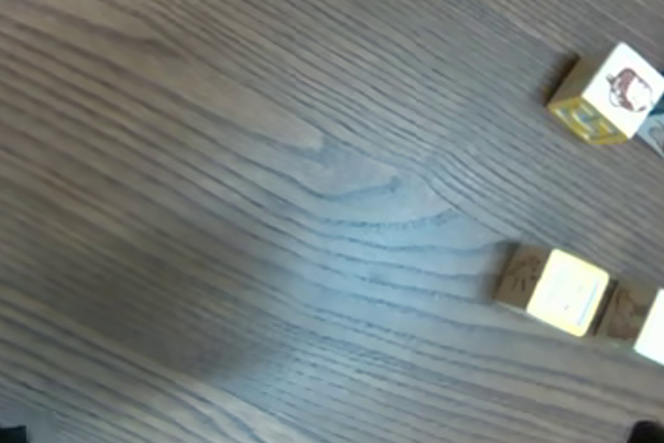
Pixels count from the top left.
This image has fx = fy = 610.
> How far is the yellow cube at pixel (552,286) from where the picture was taken (centimeters)?
26.0 centimetres
> Judging by the image, how wide do you think the yellow cube at pixel (552,286) is (centimeters)?
4.1 centimetres
